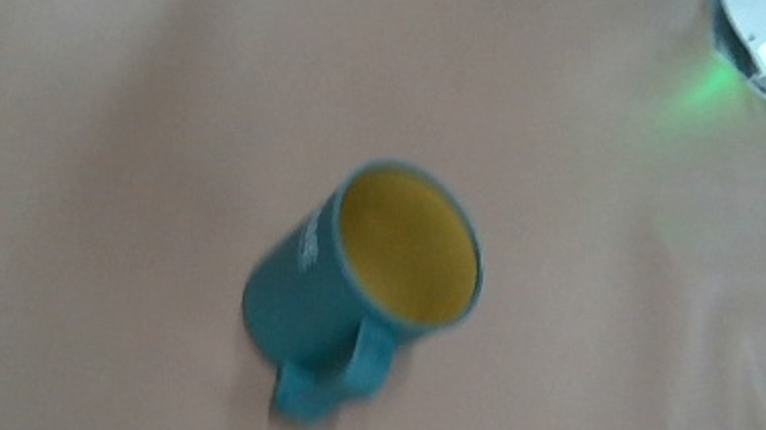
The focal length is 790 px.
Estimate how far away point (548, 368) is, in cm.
49.3
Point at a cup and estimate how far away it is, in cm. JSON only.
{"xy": [342, 257], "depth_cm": 31.8}
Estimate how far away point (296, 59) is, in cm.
48.4
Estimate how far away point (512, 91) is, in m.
0.597
